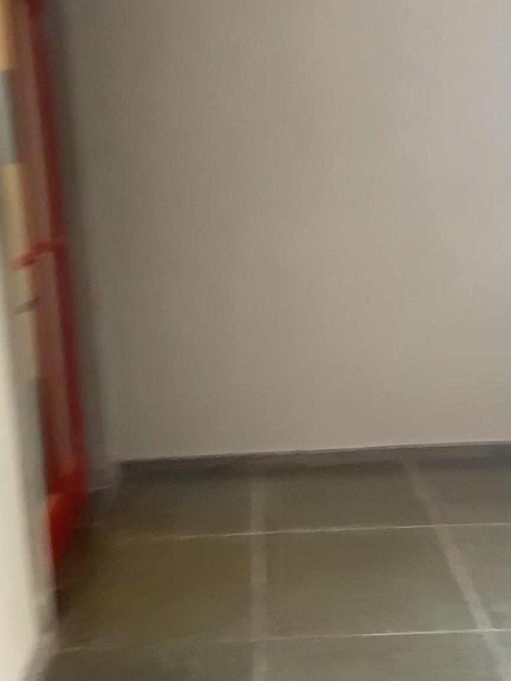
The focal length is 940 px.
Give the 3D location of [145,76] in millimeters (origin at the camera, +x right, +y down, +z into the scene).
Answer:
(-446, -1077, 3827)

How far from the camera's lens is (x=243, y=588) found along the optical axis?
313 centimetres

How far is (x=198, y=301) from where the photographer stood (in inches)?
159

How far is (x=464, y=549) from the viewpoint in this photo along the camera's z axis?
3341 mm

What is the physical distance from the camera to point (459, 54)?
3820mm

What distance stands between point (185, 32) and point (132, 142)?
49cm

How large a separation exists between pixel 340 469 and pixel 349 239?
39.8 inches

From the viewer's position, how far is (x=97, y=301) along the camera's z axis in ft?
13.2

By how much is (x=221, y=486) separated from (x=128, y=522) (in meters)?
0.50

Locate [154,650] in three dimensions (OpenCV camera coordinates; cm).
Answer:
(-30, 91, 278)

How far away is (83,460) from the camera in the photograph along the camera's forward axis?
3888 mm

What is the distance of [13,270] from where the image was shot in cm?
287

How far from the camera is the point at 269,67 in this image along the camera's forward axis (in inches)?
151

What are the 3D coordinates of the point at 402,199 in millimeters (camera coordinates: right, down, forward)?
(621, -595, 3960)

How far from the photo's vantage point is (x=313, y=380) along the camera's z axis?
4.14 meters
